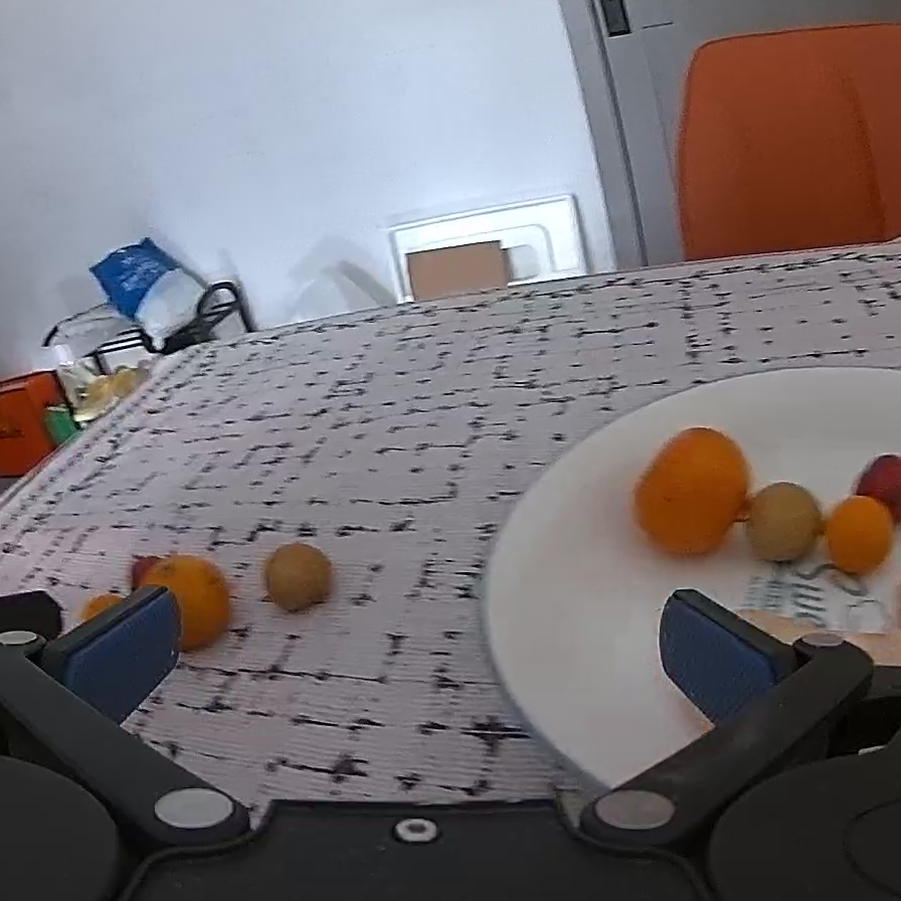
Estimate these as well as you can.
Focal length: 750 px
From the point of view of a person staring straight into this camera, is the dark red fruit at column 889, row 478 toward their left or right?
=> left
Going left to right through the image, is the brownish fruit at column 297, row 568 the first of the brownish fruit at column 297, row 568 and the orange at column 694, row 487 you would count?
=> yes
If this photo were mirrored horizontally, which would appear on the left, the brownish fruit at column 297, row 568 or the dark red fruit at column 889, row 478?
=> the dark red fruit
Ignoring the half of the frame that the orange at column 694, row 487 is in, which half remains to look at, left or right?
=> left
